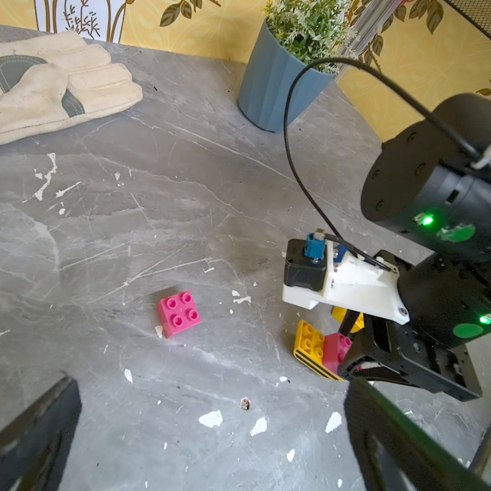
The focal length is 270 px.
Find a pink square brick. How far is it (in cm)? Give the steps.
Position in the image: (177, 309)
Edge pixels: (160, 320), (196, 307)
Apparent span = sqrt((196 - 160)^2 + (320 - 307)^2) = 38 px
Real span ≈ 3.5 cm
Distance from the camera = focal length * real span / apparent span = 270 * 3.5 / 38 = 24.9 cm
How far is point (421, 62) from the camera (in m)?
0.644
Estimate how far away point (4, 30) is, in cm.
36.0
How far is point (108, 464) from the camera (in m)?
0.198
